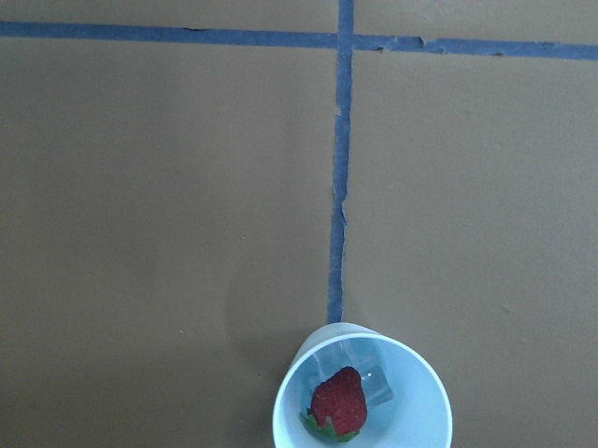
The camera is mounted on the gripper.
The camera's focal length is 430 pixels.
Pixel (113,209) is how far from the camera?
The depth is 27 cm.

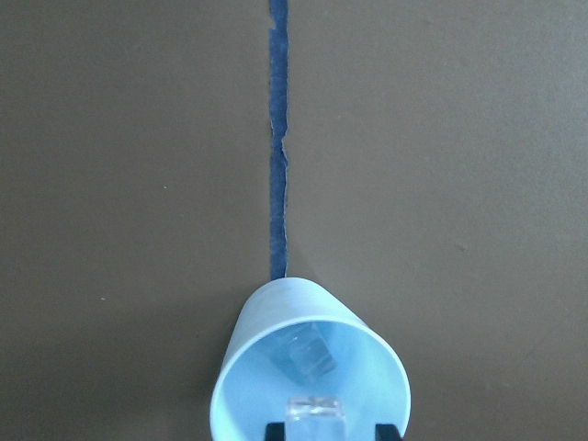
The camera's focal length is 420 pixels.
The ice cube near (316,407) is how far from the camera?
The depth is 15 cm.

